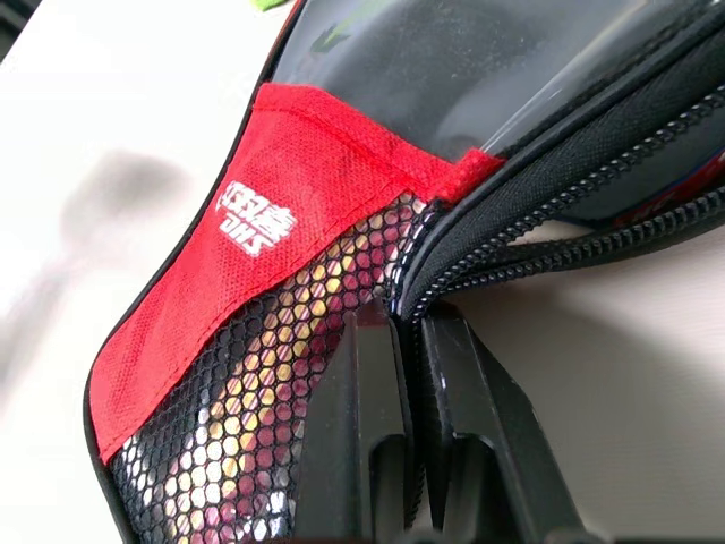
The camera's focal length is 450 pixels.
Q: depth from camera for the table tennis paddle at pixel <244, 438>
A. 10.2 centimetres B. 5.4 centimetres C. 19.2 centimetres
A: A.
Q: What is the Euclidean distance between the point at <624, 266> and the table tennis paddle at pixel <244, 438>?
A. 15.6 centimetres B. 9.0 centimetres
A: B.
Q: How far is the point at <645, 314> from me, looking through this camera?
A. 2.5 centimetres B. 4.8 centimetres C. 9.0 centimetres
A: C.
Q: how far the point at <352, 196> from the point at <645, 314>
A. 6.6 centimetres B. 12.2 centimetres
A: A.
